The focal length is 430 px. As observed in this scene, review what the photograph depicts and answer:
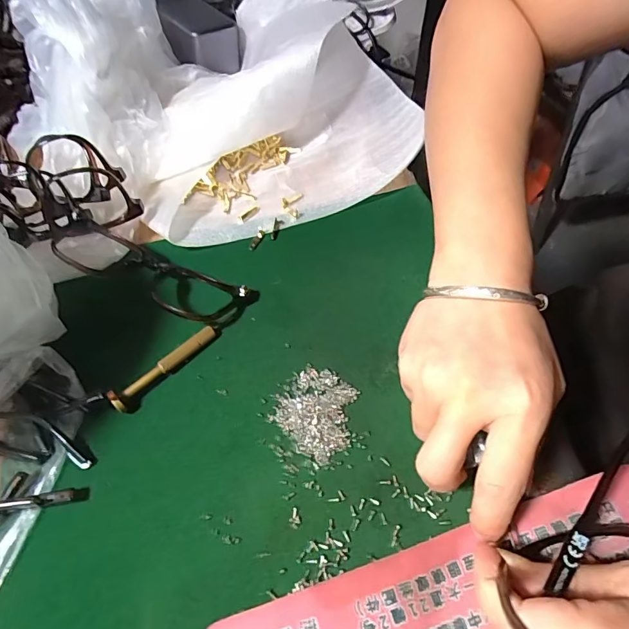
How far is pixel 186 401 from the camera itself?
0.264 m

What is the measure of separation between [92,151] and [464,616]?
1.189ft

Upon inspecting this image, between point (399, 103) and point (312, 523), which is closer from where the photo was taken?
point (312, 523)

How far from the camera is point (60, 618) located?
0.675 feet

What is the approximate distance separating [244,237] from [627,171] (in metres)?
1.100

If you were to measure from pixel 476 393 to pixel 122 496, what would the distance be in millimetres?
196

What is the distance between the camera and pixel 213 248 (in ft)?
1.076

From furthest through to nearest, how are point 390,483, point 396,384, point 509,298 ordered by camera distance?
point 396,384
point 390,483
point 509,298

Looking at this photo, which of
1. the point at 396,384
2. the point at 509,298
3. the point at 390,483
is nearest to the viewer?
the point at 509,298

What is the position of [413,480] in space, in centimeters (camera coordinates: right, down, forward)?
(5.3, 8.9, 22.8)

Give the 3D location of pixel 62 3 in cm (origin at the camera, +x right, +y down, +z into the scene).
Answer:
(-19.4, -23.9, 32.7)

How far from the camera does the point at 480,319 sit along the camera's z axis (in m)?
0.201

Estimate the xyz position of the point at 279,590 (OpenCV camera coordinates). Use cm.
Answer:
(-1.7, 13.5, 20.7)

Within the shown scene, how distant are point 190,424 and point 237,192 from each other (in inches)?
7.89

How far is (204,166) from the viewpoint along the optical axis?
0.359 m

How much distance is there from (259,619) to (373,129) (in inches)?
13.93

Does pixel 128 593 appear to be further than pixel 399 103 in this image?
No

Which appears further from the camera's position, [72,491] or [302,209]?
[302,209]

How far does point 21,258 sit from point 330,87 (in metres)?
0.297

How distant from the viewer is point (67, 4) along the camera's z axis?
32.8 centimetres

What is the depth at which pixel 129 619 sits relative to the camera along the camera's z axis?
203 millimetres

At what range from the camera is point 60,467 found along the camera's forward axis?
0.247 metres

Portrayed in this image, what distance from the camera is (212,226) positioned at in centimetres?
33.9
